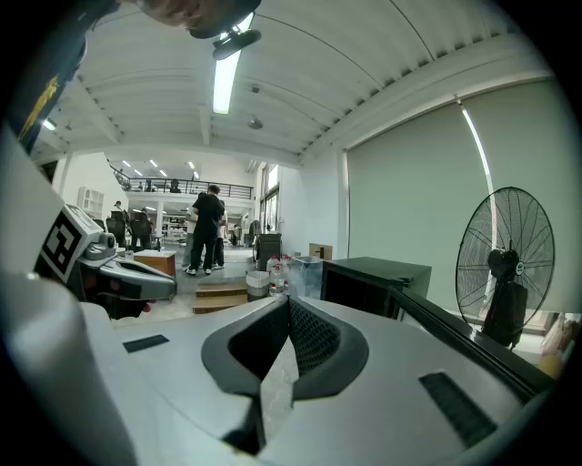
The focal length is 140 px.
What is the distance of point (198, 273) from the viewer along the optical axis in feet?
8.250

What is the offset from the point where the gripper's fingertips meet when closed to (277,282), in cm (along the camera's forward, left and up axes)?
(205.5, 20.4, -84.0)

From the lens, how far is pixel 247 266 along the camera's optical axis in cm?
347.2

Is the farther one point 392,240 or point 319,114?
point 319,114

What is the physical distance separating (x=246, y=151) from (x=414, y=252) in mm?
3001

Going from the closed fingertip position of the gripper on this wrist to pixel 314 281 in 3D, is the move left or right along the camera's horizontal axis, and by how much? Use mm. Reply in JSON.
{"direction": "right", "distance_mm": 318}

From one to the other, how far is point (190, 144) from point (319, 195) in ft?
8.187

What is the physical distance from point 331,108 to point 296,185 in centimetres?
180.7

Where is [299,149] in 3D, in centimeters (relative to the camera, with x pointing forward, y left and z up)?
(268.3, -19.3, 168.0)

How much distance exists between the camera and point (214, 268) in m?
2.941

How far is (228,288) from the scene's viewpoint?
6.824 feet

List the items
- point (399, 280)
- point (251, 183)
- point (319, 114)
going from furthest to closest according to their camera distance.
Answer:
point (251, 183) > point (319, 114) > point (399, 280)

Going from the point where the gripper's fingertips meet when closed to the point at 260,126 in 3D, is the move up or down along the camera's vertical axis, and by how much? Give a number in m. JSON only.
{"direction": "up", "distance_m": 1.349}

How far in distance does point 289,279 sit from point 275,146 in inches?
100.59

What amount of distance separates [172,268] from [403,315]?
8.904 ft

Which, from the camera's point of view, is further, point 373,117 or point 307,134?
point 307,134

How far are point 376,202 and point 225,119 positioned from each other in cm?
252.8

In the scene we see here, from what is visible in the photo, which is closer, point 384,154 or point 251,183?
point 384,154

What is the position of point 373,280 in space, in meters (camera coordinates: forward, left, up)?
(0.391, -0.269, -0.171)

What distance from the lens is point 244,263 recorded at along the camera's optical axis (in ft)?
12.043

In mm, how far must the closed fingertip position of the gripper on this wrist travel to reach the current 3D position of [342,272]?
482

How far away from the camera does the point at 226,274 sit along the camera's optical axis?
2.712m

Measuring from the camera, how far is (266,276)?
200.3 centimetres

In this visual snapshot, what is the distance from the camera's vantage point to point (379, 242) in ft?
5.082

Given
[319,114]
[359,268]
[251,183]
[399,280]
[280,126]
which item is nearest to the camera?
[399,280]

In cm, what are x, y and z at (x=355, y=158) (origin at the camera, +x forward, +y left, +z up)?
(189.5, -101.1, 109.1)

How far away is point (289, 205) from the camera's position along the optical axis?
11.095 ft
